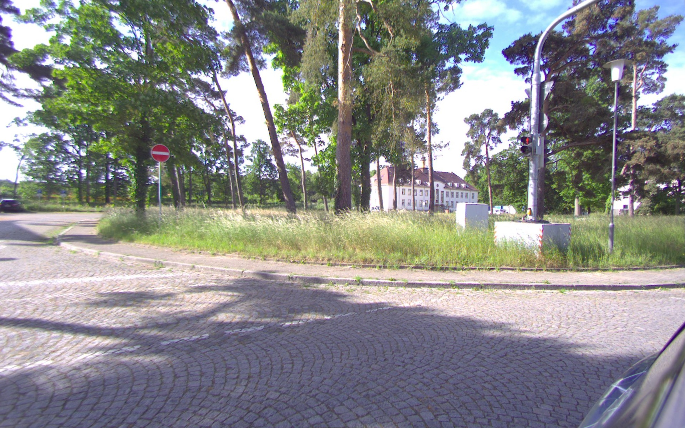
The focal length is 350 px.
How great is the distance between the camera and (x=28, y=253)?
1019 cm

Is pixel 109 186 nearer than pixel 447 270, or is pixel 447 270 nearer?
pixel 447 270

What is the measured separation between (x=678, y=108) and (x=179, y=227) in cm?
7105

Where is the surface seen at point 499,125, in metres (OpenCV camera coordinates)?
(11.48, -5.78, 25.17)

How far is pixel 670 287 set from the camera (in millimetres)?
7476

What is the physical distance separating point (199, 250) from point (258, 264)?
2594mm

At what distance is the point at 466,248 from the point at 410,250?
4.90ft

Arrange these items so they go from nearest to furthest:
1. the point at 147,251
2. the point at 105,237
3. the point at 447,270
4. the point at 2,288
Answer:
the point at 2,288 → the point at 447,270 → the point at 147,251 → the point at 105,237

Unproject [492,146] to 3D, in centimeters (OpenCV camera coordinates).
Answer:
(3193, -1269, 7332)

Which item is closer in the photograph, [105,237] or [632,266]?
[632,266]

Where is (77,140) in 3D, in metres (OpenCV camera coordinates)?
(-53.07, -13.59, 72.30)

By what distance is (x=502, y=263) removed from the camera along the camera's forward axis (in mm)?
8791

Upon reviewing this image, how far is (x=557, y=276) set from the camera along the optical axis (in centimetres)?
789

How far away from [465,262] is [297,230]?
458 centimetres

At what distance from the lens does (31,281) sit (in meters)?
6.61

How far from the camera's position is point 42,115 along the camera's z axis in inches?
600

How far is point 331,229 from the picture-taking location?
32.9 ft

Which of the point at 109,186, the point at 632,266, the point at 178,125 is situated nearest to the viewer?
the point at 632,266

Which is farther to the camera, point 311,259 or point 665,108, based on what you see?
point 665,108

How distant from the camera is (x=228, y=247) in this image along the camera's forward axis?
995 cm

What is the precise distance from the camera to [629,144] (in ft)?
66.8

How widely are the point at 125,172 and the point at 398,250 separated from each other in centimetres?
1371

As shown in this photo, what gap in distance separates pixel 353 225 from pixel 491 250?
371 centimetres
